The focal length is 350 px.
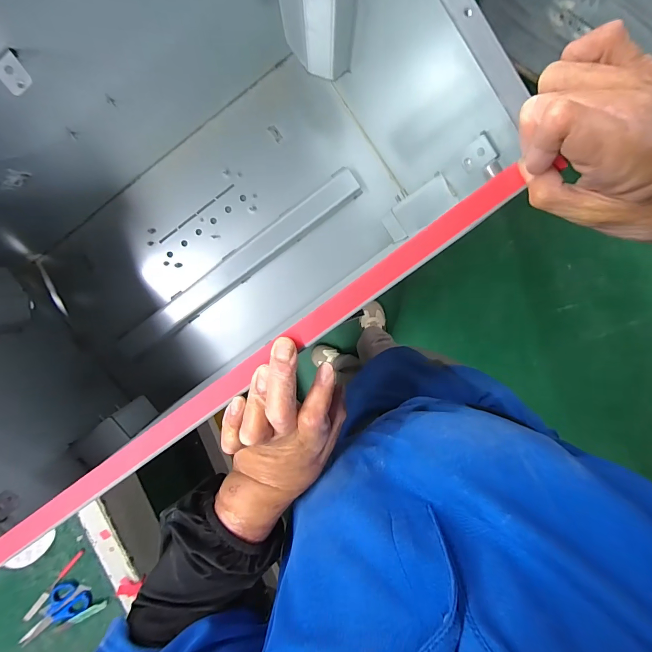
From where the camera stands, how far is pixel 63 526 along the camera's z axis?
584 mm

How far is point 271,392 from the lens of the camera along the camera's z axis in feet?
0.750

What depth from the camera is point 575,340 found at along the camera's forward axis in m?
1.256

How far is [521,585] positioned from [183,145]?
1.937ft

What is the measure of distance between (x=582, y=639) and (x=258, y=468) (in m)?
0.208

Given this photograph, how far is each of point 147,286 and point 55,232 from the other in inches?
5.41

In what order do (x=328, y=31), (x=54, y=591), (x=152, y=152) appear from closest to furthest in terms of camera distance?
(x=328, y=31)
(x=152, y=152)
(x=54, y=591)

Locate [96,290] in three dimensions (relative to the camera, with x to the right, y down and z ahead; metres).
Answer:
(-0.350, -0.054, 0.541)

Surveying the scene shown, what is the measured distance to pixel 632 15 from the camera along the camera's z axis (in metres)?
0.782

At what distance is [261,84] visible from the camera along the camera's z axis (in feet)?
1.645

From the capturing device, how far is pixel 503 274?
1.202 metres

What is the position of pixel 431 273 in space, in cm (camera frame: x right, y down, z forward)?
(35.1, -17.4, 117.5)

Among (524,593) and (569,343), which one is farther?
(569,343)

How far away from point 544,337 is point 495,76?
1.246 m

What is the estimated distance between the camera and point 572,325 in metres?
1.250

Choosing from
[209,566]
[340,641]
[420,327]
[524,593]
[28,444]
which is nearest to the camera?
[524,593]

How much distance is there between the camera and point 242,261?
53.0 cm

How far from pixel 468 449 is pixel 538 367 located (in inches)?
47.57

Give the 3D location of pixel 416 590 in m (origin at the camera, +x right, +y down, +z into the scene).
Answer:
(0.050, 0.147, 0.197)

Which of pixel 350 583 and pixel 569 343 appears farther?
pixel 569 343

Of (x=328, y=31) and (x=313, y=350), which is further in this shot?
(x=313, y=350)

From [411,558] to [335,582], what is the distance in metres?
0.059

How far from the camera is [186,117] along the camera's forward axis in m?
0.475
